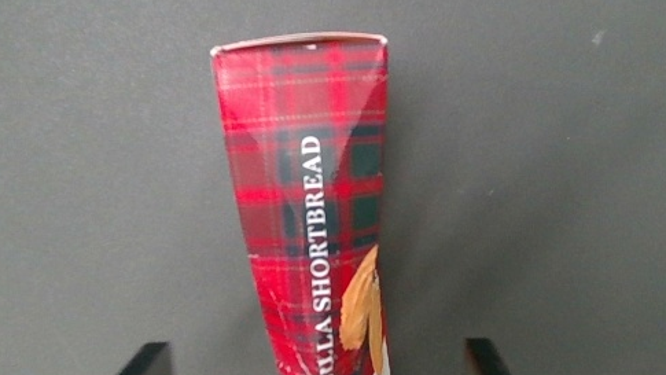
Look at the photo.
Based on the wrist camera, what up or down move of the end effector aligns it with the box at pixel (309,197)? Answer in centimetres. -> Go 5.5 cm up.
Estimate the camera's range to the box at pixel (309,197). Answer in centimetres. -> Roughly 11.7 cm from the viewpoint.
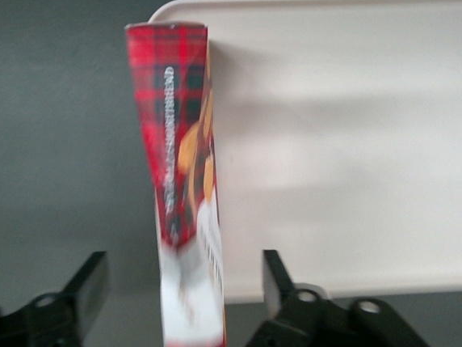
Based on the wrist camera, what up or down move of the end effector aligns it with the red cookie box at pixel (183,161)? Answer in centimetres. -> Go 4.9 cm up.
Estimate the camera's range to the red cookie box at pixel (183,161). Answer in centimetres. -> Roughly 16.6 cm from the viewpoint.
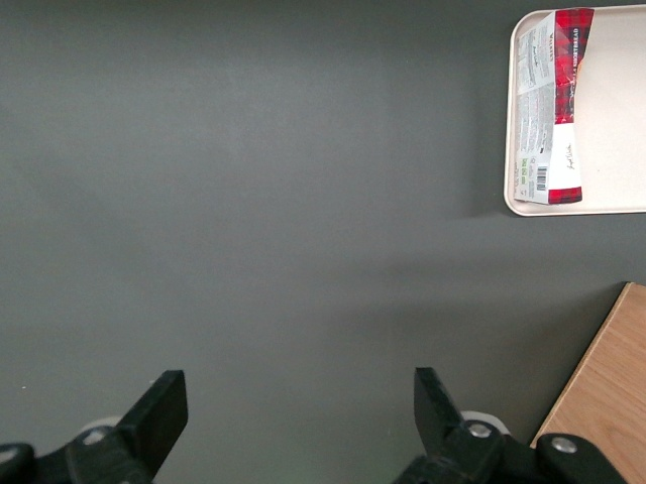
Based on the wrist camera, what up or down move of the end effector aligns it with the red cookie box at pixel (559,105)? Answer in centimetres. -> Go 16.3 cm up.
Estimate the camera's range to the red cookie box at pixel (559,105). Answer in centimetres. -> Roughly 43.0 cm from the viewpoint.
